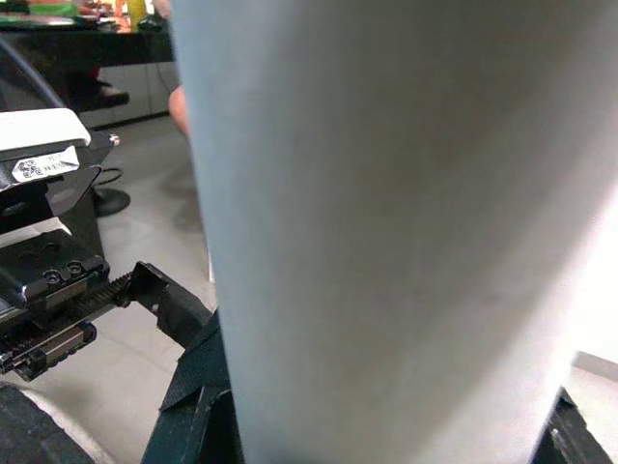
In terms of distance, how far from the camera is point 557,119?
41 millimetres

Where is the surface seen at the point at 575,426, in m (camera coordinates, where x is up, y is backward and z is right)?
(-0.031, -0.062, 0.042)

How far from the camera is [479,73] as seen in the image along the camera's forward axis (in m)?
0.039

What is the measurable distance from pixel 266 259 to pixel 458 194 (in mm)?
24

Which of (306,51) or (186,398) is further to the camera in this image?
(186,398)

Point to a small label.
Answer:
(44, 165)

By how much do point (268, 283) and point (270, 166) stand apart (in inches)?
0.60

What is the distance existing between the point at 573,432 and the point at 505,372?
2.2cm

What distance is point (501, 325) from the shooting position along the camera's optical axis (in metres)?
0.048

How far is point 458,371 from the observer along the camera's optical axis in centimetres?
5.0

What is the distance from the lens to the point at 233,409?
0.064 m

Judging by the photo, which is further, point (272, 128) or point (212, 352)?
point (212, 352)

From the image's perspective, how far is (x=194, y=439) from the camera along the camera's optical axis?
0.060 metres

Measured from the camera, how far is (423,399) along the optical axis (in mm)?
53

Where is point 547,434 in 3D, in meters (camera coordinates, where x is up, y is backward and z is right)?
(-0.031, -0.060, 0.036)

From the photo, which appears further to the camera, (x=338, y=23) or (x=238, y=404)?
(x=238, y=404)

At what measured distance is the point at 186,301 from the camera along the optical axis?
0.562 ft
